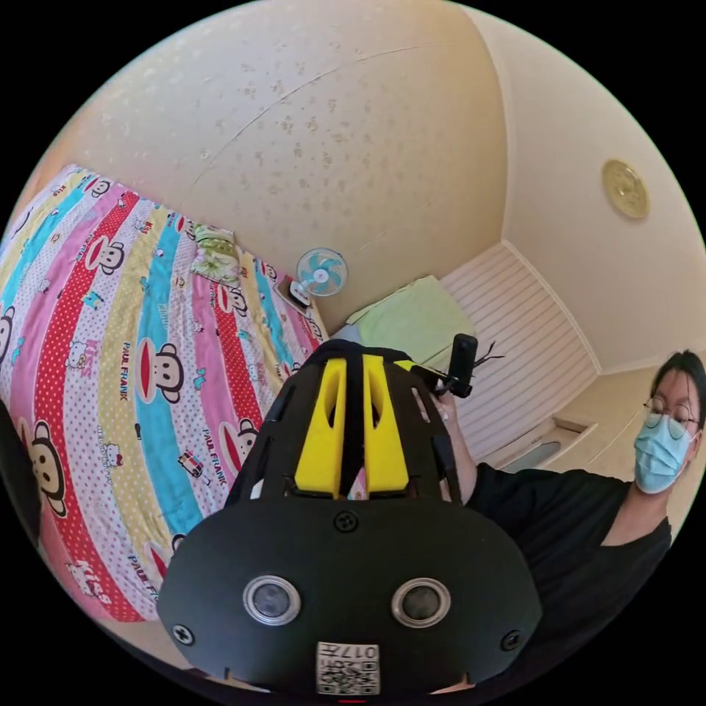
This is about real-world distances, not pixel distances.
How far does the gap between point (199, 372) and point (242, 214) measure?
38.33 inches

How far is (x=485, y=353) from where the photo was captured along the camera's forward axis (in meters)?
1.77

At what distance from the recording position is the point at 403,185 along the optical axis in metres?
1.08

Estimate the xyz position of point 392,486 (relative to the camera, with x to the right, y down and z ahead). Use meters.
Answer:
(0.012, 0.042, 0.061)

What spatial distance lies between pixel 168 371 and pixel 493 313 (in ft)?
7.84

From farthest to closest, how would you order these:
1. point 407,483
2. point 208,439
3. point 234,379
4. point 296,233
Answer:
1. point 296,233
2. point 234,379
3. point 208,439
4. point 407,483

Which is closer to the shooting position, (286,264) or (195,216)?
(195,216)

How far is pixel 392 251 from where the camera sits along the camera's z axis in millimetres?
1598

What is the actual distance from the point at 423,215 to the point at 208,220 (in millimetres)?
1497

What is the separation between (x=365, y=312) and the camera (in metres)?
2.08

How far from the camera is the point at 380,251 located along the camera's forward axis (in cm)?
156.5

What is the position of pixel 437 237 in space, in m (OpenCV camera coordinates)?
(0.728, -1.092, 1.568)

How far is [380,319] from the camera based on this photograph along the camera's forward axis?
2026 millimetres

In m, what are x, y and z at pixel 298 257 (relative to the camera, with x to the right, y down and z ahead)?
(-0.403, -0.744, 1.367)

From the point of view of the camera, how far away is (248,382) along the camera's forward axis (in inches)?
28.38

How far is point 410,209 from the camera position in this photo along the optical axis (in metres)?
1.27

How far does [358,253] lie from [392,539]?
172.5cm

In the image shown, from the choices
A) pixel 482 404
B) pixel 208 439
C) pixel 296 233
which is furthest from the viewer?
pixel 482 404

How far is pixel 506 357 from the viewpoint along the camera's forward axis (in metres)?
1.69

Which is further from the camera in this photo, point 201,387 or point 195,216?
point 195,216

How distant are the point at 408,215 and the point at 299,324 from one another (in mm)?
1148

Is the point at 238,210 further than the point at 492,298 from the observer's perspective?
No

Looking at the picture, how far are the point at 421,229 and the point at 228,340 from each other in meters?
1.62
